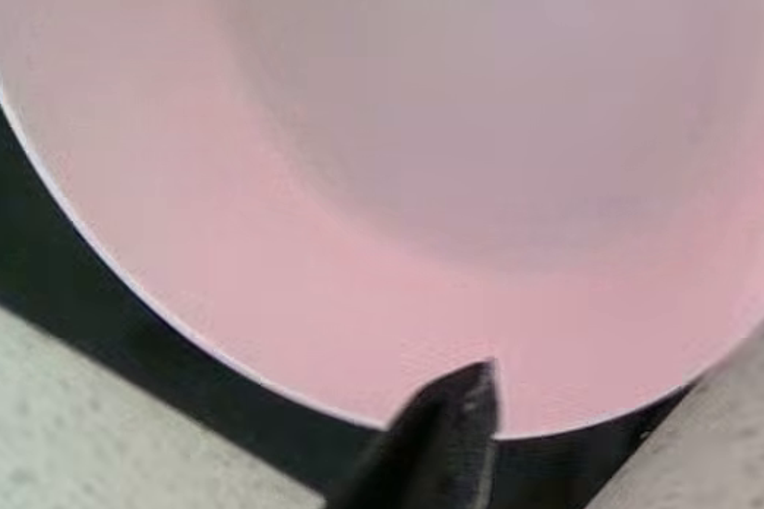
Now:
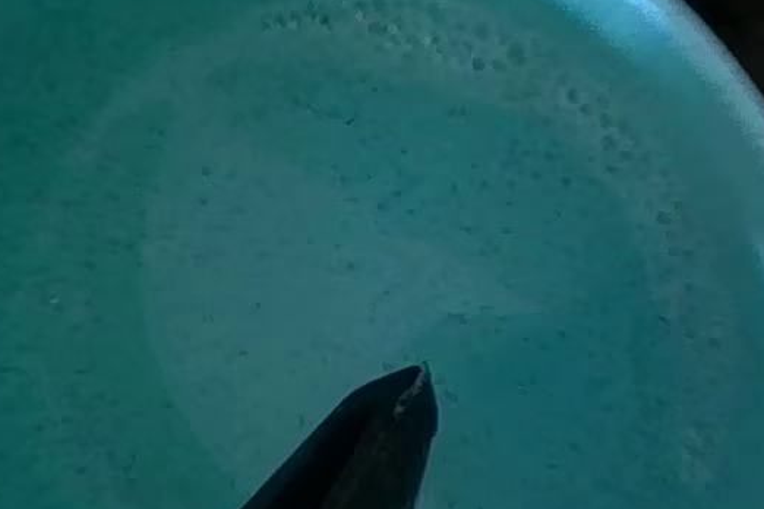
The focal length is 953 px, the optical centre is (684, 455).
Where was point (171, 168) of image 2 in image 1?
out of view
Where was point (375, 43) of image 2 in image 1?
out of view
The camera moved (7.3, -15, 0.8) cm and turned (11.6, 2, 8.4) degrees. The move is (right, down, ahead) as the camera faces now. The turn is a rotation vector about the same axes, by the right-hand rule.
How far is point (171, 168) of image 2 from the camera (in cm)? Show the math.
Same point in image 1: out of view, so can't triangulate
Depth by eye ~ 13.8 cm
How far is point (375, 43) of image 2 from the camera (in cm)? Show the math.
Same point in image 1: out of view, so can't triangulate
Depth by eye ~ 13.0 cm
